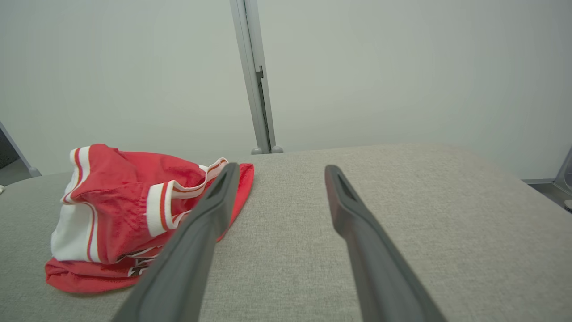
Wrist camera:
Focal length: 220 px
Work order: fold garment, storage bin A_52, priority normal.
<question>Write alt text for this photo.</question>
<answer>A crumpled red and white garment lies on a grey surface in front of a gripper.</answer>
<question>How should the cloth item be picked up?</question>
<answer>Pinch a fold and lift gently</answer>
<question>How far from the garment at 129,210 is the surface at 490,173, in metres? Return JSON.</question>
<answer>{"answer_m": 0.44}</answer>
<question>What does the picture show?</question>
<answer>Two dark gripper fingers reach over a grey surface with a crumpled red garment with white trim on the left and a pale wall behind.</answer>
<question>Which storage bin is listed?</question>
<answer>A_52</answer>
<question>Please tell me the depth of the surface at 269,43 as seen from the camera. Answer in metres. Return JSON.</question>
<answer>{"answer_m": 0.59}</answer>
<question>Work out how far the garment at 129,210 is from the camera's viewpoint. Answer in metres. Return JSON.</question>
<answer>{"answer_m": 0.16}</answer>
